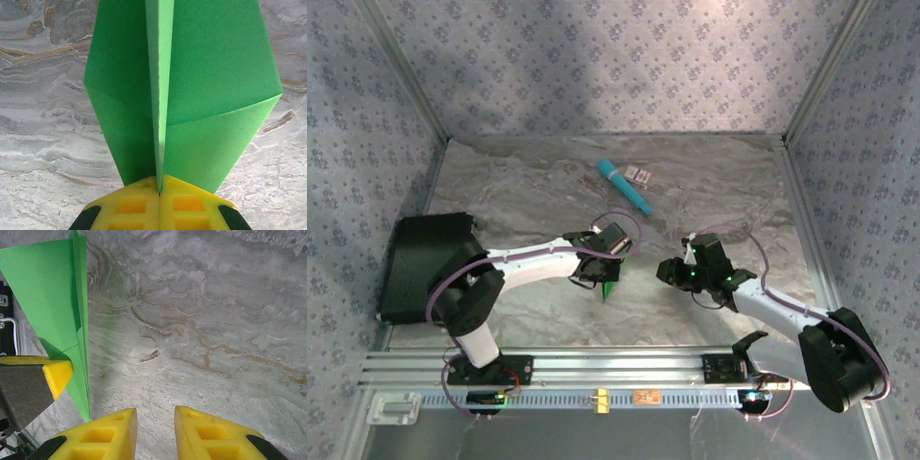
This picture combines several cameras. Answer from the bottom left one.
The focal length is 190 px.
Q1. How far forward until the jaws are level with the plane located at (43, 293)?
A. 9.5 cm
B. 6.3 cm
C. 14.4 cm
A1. A

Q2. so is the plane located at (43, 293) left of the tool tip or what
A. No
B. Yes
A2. B

